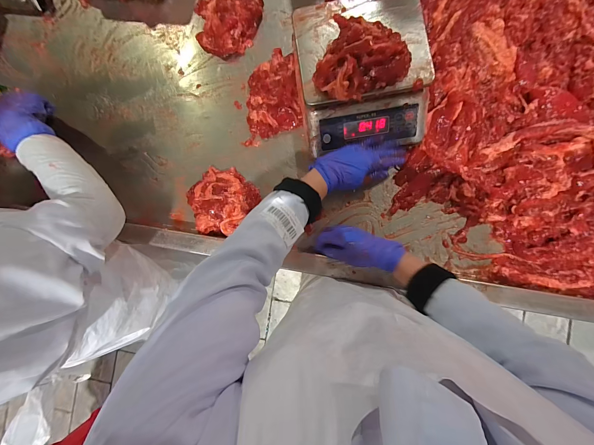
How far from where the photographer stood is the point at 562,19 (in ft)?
1.51

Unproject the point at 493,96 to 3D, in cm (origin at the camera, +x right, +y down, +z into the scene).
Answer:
(35.8, -23.0, 48.5)

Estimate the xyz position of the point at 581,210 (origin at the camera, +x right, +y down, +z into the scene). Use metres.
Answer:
(0.501, -0.020, 0.469)

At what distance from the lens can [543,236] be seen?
0.48 m

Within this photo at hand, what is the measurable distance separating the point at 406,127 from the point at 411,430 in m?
0.49

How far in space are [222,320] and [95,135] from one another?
1.973 feet

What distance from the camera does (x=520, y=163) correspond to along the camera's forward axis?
0.48m

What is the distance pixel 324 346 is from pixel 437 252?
408mm

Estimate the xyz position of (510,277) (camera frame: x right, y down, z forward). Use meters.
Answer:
(0.405, 0.104, 0.504)

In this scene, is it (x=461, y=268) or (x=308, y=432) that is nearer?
(x=308, y=432)

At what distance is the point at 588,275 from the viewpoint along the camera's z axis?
47.7cm

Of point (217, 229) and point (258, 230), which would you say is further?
point (217, 229)

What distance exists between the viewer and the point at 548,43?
465 mm

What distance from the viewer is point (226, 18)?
581mm

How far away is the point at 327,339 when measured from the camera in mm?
233

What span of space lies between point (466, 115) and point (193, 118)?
1.842ft

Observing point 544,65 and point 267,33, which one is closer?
point 544,65

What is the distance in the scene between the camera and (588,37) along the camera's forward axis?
0.45 metres

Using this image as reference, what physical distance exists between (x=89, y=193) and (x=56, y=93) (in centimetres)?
39.5

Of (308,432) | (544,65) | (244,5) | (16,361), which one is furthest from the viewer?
(244,5)

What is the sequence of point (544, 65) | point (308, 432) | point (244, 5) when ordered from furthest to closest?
point (244, 5)
point (544, 65)
point (308, 432)

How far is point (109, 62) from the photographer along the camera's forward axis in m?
0.64

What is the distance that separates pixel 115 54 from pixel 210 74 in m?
0.25
